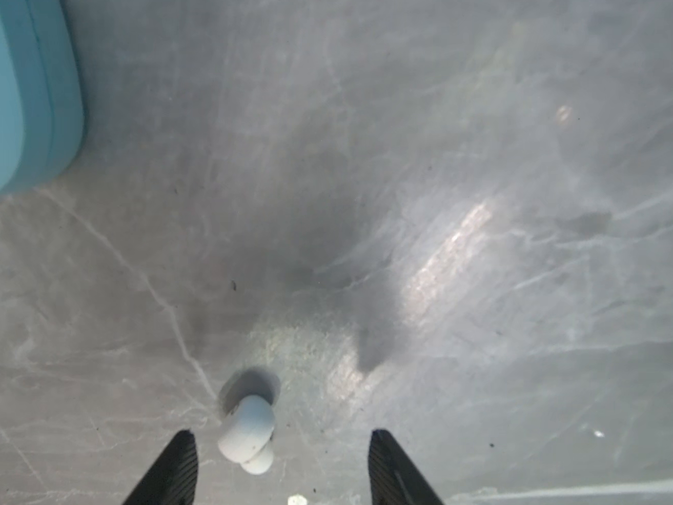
The white earbud seen at (248, 432) sits 4 inches from the camera.
The depth of point (407, 59) is 3 inches.
From where the picture was taken, point (224, 449) is about 4 inches away.
The real-world distance between point (170, 304) and point (224, 449) is approximately 2 inches.
In the real scene, the white earbud seen at (248, 432) and point (407, 59) are separated by 4 inches, point to point.
The photo places point (184, 257) at a depth of 4 inches.
